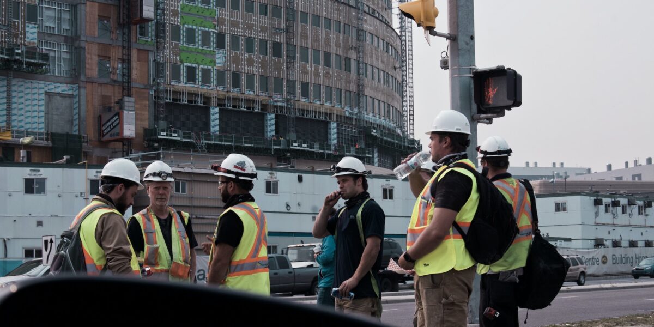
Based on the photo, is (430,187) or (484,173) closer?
(430,187)

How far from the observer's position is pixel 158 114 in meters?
64.6

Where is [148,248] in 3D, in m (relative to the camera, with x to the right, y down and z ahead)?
(-1.43, 0.68, 6.94)

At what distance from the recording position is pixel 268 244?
156 feet

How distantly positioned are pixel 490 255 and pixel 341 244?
169 cm

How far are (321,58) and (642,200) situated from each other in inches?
1128

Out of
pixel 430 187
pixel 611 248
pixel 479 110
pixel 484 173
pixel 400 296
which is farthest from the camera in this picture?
pixel 611 248

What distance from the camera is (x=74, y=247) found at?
5.72m

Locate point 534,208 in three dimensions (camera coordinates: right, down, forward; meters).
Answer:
(1.63, 0.35, 6.81)

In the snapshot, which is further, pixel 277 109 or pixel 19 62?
pixel 277 109

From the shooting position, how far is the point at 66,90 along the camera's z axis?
60.1 metres

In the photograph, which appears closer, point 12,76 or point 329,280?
point 329,280

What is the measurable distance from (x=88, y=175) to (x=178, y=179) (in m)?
4.70

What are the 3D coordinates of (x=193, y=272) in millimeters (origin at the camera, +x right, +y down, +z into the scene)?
(-1137, 924, 7383)

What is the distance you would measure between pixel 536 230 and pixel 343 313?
5.87m

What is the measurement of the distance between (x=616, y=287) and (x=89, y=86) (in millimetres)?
41312

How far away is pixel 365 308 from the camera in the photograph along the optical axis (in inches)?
254

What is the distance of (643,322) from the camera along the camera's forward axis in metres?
12.8

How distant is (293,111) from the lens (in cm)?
7244

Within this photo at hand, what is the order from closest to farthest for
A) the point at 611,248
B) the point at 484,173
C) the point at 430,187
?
1. the point at 430,187
2. the point at 484,173
3. the point at 611,248

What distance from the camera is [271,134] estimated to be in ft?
234

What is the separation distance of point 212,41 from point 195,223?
81.6 ft

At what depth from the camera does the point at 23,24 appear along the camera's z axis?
2266 inches
